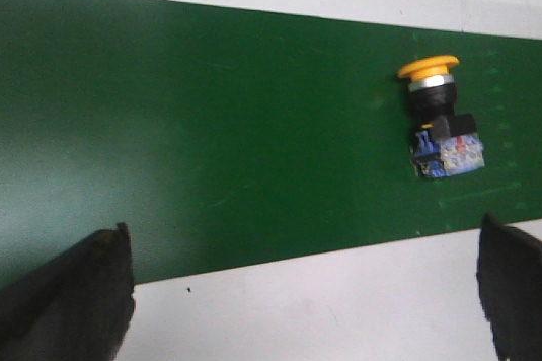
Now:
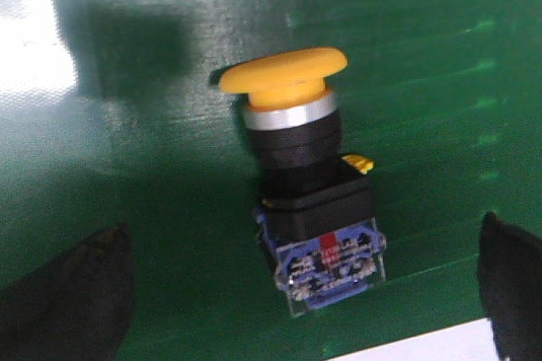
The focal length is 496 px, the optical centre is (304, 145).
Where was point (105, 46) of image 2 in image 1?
[227, 47]
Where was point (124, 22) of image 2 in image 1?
[237, 37]
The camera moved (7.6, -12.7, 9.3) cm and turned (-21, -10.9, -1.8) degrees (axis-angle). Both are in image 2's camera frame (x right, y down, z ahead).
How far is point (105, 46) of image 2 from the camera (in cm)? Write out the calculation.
Same point in image 1: (227, 47)
Lens distortion: small
With the camera's turn undone = (227, 47) rotated by (21, 10.9, 1.8) degrees = (325, -166)
Disparity in x = 325 − 105 = 220 px
Pixels from centre = 325 − 304 = 21 px
Depth = (focal length × move right − pixels from centre × move ahead) ÷ disparity = (496 × 7.6 − 21 × 9.3) ÷ 220 = (3769.6 − 195.3) ÷ 220 = 3574.3 ÷ 220 = 16.2 cm
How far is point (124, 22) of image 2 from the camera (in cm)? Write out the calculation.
Same point in image 1: (237, 37)
Lens distortion: small
With the camera's turn undone = (237, 37) rotated by (21, 10.9, 1.8) degrees = (337, -180)
Disparity in x = 337 − 124 = 213 px
Pixels from centre = 337 − 304 = 33 px
Depth = (focal length × move right − pixels from centre × move ahead) ÷ disparity = (496 × 7.6 − 33 × 9.3) ÷ 213 = (3769.6 − 306.9) ÷ 213 = 3462.7 ÷ 213 = 16.3 cm
